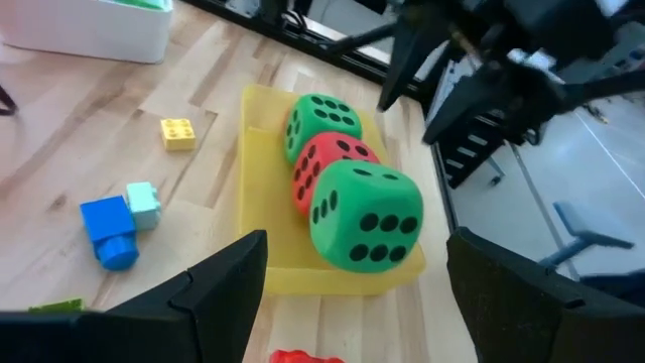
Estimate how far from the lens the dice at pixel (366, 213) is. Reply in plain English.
About 10.1 inches.
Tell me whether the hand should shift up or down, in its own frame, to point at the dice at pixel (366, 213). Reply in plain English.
Shift down.
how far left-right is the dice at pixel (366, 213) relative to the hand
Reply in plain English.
It comes to 0.8 inches right.
